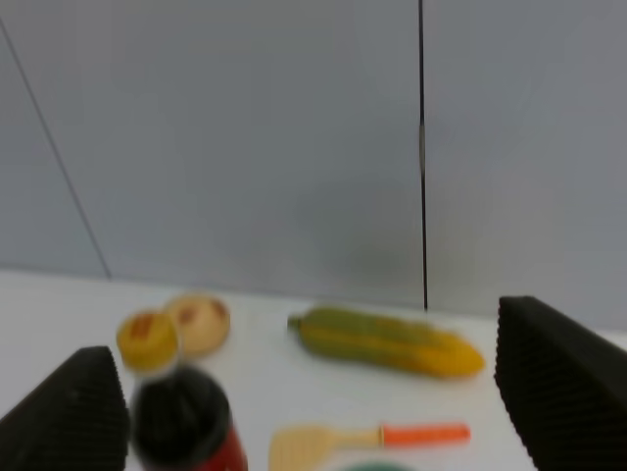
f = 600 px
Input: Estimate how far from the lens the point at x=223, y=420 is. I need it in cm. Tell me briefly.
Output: The point at x=223, y=420 appears at a camera distance of 34.1 centimetres.
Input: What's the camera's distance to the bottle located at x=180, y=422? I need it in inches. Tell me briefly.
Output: From the viewpoint of this photo, the bottle located at x=180, y=422 is 12.9 inches away.
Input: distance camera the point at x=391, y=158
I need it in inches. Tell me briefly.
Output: The point at x=391, y=158 sits 20.7 inches from the camera.
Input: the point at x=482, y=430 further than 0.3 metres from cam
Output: Yes
